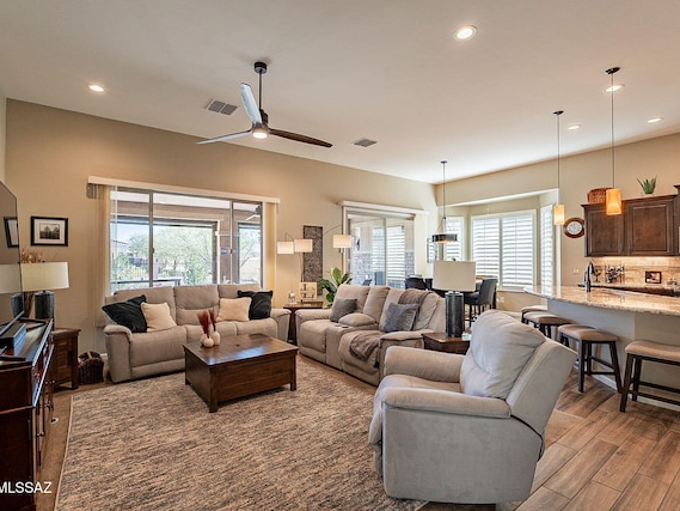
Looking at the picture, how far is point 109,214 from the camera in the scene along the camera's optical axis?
4512 millimetres

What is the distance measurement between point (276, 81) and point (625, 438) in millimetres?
4387

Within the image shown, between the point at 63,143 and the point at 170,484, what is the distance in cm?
433

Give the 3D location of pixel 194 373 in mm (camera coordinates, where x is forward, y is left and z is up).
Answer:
(3429, 1474, -1193)

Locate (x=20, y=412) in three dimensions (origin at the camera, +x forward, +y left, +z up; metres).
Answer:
(1.70, 1.63, -0.80)

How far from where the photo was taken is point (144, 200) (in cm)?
488

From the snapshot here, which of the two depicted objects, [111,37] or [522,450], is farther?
[111,37]

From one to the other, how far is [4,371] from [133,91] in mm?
3311

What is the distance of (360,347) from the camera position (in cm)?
371

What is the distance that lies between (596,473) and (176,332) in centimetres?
407

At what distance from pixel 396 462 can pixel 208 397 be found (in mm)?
1893

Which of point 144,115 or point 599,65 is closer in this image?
point 599,65

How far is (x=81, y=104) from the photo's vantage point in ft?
13.6

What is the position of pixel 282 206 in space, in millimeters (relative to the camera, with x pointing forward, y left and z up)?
(6186, 1043, 883)

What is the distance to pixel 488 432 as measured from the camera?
5.97 feet

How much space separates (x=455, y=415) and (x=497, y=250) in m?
7.22

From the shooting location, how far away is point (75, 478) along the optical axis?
2121mm

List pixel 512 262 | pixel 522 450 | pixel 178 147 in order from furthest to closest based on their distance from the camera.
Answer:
pixel 512 262
pixel 178 147
pixel 522 450

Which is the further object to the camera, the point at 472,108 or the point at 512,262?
the point at 512,262

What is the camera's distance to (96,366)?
3.74 meters

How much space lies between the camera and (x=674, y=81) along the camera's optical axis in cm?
374

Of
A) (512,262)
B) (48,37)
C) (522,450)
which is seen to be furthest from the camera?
(512,262)

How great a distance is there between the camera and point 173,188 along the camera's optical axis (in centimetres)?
501
